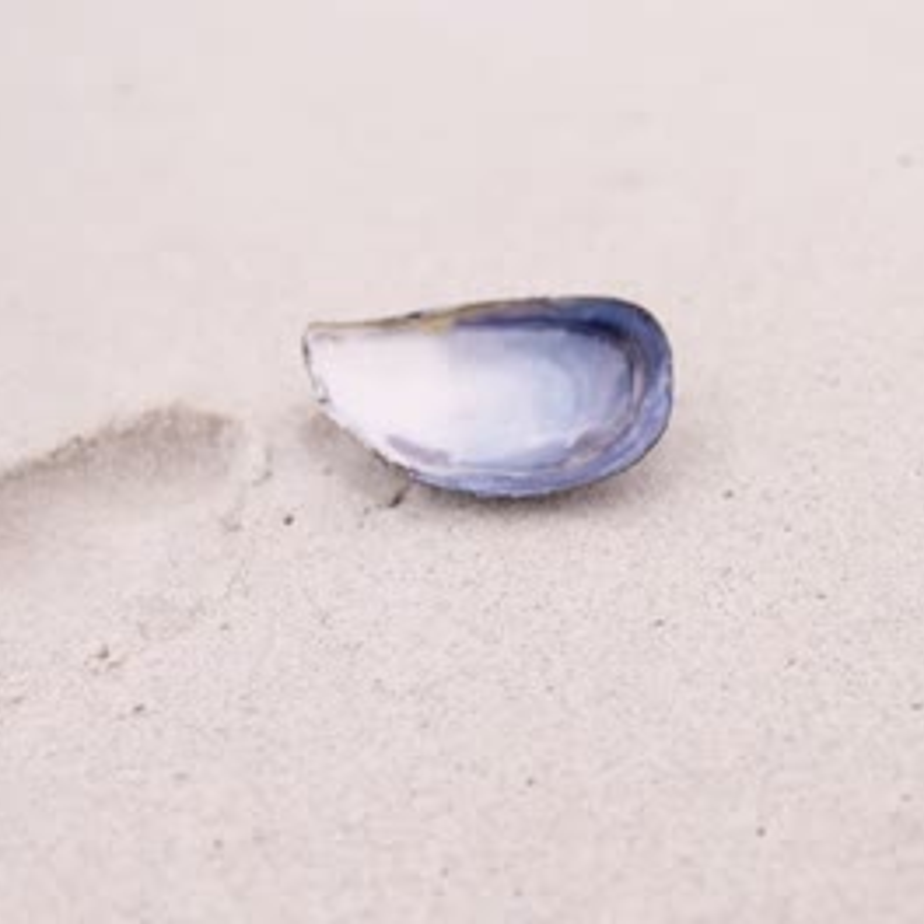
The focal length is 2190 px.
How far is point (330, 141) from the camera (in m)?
0.436
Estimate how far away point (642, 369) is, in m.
0.349
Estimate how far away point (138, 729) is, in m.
0.312
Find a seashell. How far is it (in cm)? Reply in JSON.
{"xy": [498, 390], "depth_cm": 35.4}
